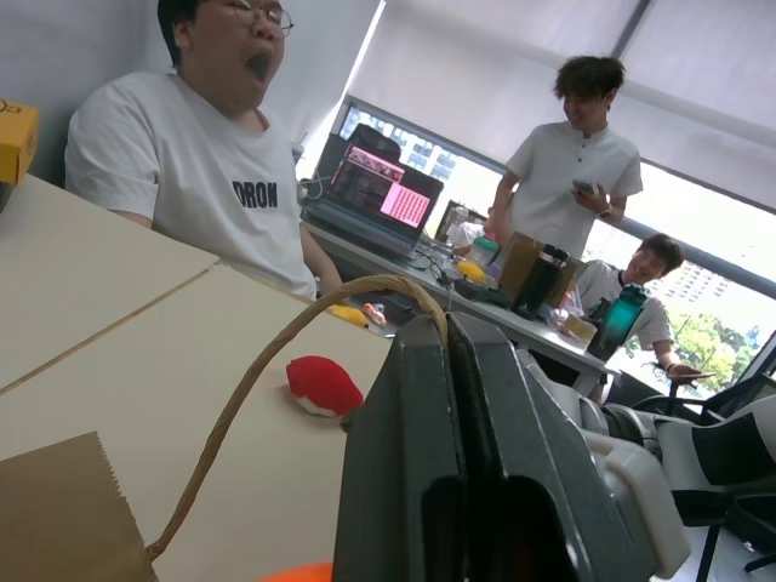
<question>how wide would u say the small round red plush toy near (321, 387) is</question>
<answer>5.5 centimetres</answer>
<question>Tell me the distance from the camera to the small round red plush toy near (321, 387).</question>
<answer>45.0 centimetres</answer>
